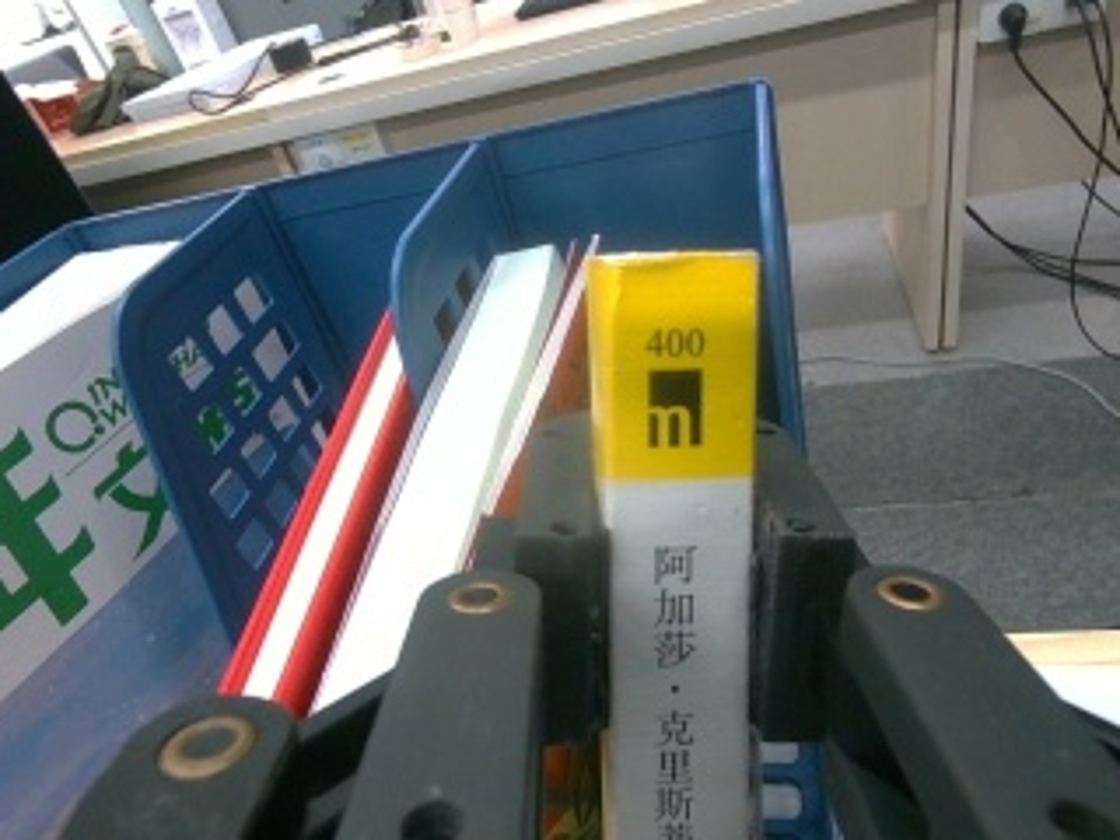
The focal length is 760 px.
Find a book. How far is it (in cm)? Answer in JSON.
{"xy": [673, 306], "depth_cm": 7.5}
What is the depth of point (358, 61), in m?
1.54
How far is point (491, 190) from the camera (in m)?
0.23
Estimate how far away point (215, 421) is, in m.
0.23
